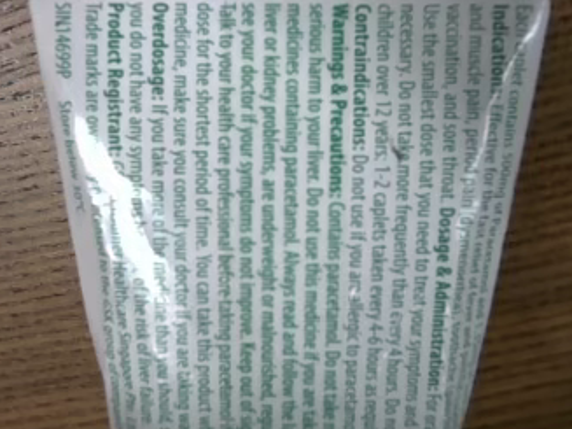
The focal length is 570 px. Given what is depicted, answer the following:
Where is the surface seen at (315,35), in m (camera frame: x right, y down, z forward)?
(0.003, -0.018, 0.059)

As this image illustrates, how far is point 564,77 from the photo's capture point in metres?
0.09

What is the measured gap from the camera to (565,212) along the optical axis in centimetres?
9.0

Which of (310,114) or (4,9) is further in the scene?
(4,9)

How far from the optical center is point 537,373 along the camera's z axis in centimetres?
9.8

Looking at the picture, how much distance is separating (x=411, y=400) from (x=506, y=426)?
0.148 feet

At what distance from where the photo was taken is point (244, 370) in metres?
0.07

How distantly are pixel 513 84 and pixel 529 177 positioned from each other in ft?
0.11

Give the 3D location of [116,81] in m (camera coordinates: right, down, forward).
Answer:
(-0.018, -0.014, 0.061)

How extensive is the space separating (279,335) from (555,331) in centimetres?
5.6

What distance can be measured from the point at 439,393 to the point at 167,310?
0.03 m

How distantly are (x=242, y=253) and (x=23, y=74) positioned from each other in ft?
0.17

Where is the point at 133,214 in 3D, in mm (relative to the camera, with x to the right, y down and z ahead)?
(-17, 0, 63)

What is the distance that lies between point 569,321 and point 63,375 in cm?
8.9

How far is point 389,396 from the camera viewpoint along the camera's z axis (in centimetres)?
6.7

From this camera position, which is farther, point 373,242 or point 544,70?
point 544,70

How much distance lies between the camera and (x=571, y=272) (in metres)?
0.09

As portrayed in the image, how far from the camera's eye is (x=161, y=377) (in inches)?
2.64

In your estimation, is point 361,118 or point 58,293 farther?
point 58,293

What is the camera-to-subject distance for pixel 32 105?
90 millimetres

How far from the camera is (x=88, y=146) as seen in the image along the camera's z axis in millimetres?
62
